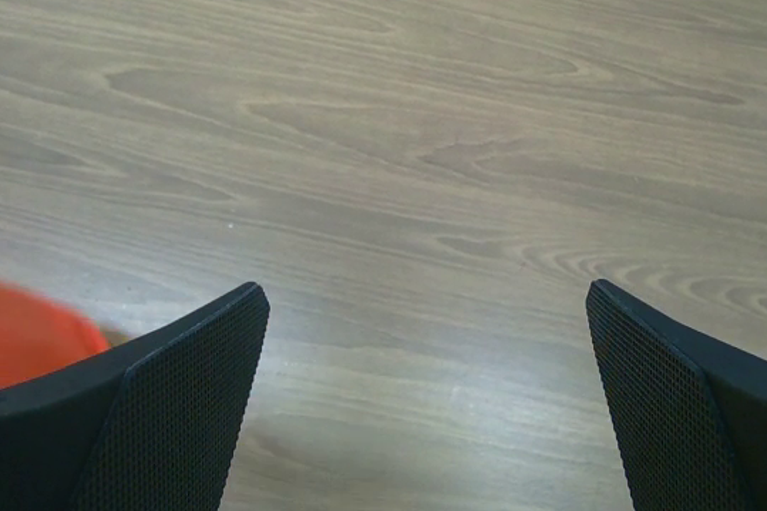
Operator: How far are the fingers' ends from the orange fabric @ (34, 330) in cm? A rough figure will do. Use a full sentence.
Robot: Right now, the orange fabric is 31 cm from the gripper tips.
